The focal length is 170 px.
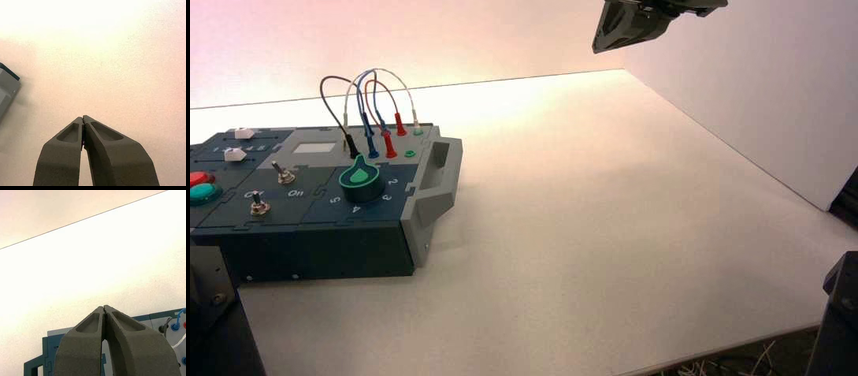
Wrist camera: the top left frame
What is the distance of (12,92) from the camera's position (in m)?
0.35

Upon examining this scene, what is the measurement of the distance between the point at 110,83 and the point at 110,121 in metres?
0.08

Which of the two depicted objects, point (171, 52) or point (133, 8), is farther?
point (133, 8)

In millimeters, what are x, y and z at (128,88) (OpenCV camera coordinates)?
(73, -10, 362)

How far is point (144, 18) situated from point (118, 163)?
0.42 m

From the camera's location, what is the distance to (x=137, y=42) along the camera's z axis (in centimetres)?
39.7

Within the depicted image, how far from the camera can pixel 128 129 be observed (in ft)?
1.09

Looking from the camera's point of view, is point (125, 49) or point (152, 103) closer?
point (152, 103)

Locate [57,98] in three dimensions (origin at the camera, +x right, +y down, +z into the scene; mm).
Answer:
(-80, 12, 367)

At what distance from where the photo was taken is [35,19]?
1.473 feet

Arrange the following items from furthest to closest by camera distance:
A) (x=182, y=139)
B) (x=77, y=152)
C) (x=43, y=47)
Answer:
(x=43, y=47)
(x=182, y=139)
(x=77, y=152)

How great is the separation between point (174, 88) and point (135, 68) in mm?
87

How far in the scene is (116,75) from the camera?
14.73 inches

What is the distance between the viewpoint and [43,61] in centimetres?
40.1

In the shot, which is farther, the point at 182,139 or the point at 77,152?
the point at 182,139

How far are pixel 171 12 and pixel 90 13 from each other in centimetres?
19.6

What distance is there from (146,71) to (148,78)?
18mm

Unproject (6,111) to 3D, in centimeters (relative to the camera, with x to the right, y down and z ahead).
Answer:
(-20.3, 4.4, 36.5)

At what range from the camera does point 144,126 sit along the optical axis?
1.094 ft

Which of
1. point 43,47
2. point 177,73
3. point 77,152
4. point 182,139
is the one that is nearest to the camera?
point 77,152

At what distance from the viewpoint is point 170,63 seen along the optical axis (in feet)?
1.23

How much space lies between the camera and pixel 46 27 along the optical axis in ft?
1.43
